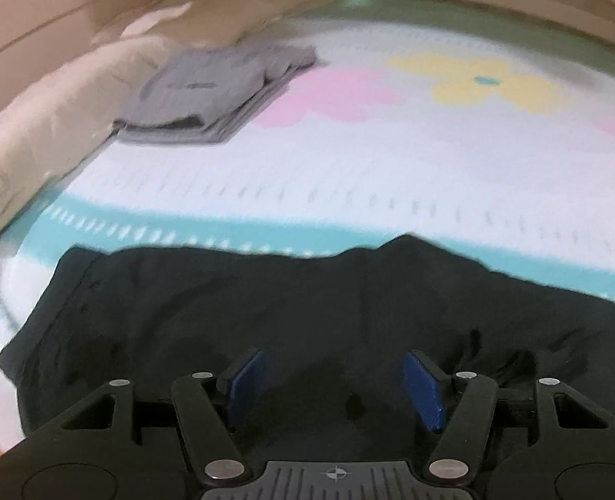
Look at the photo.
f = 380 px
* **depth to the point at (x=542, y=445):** 5.7 centimeters
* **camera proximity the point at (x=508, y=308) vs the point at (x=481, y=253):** the point at (x=508, y=308)
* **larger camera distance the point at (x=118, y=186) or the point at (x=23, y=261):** the point at (x=118, y=186)
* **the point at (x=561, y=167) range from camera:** 40.0 centimeters
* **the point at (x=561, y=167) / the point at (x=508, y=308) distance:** 29.5 centimeters
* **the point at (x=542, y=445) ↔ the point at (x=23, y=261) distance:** 45.4 centimeters
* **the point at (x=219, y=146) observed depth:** 45.6 centimeters
